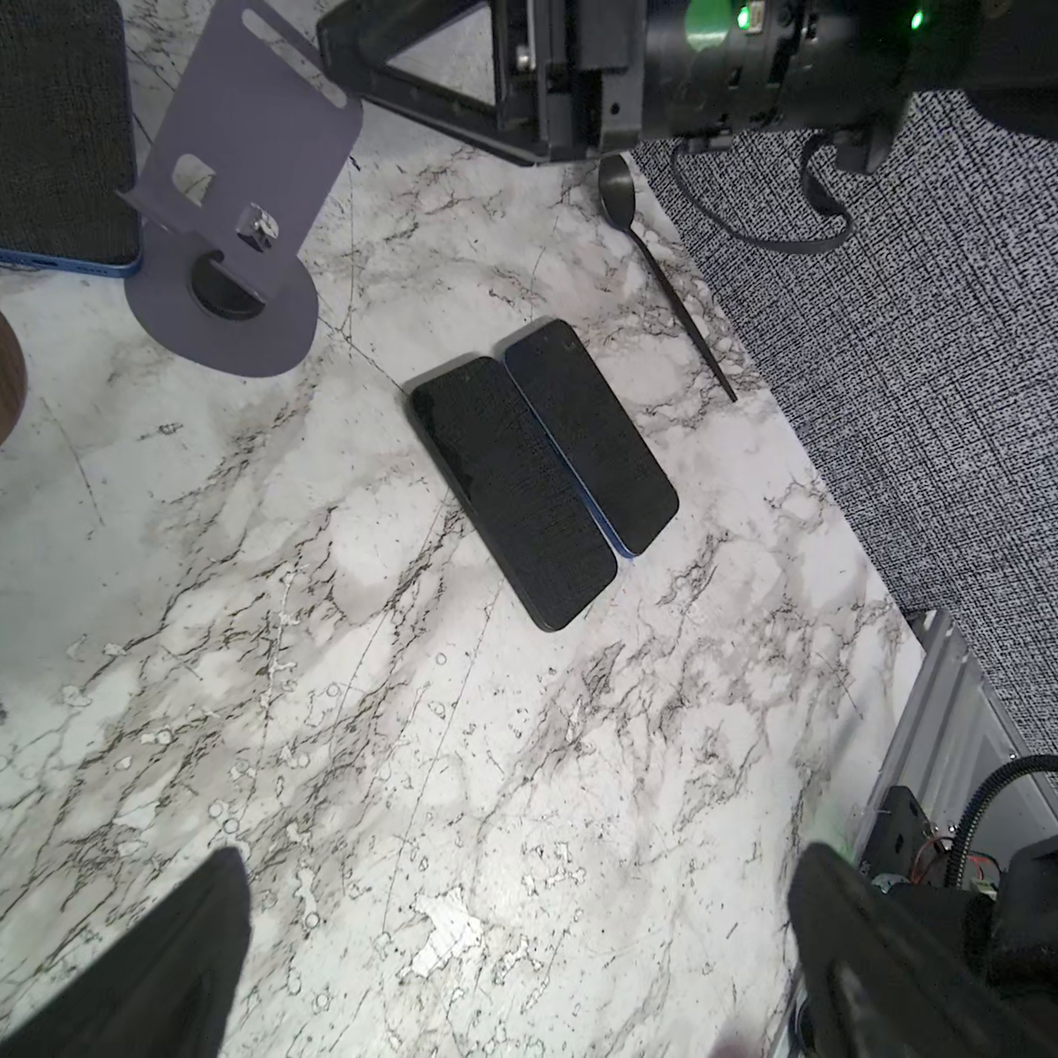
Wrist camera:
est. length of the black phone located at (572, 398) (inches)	5.7
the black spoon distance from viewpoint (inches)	18.5
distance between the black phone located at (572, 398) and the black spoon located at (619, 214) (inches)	7.4
